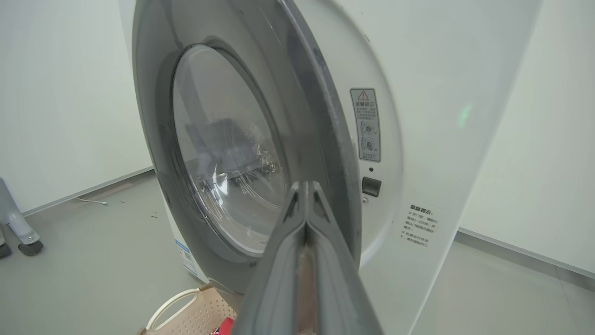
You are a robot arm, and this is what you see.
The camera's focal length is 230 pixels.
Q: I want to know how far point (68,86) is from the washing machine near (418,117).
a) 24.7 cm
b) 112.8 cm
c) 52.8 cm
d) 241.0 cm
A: b) 112.8 cm
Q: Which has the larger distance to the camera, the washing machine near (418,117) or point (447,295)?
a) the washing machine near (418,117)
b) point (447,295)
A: b) point (447,295)
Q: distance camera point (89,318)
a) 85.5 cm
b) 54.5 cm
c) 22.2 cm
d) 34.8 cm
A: b) 54.5 cm
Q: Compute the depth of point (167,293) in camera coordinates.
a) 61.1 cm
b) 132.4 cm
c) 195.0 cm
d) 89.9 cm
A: a) 61.1 cm
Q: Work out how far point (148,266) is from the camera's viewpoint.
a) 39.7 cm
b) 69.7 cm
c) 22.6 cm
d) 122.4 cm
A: b) 69.7 cm
